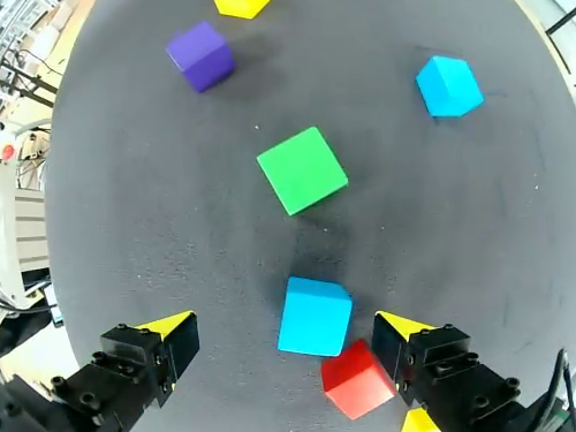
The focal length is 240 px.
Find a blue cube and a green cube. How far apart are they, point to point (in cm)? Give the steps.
Blue cube: pixel (317, 316), depth ~ 9.9 cm
Green cube: pixel (302, 171), depth ~ 10.0 cm
Difference across the image ~ 6.2 cm
Depth difference = 10.0 - 9.9 = 0.1 cm
Distance = sqrt(difference across the image**2 + depth difference**2) = sqrt(6.2**2 + 0.1**2) = 6.2 cm
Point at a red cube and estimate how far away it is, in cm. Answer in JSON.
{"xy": [356, 379], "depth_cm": 10.0}
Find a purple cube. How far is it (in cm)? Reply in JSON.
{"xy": [199, 54], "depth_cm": 10.2}
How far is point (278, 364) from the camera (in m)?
0.132
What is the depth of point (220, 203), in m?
0.131
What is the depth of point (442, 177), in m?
0.128
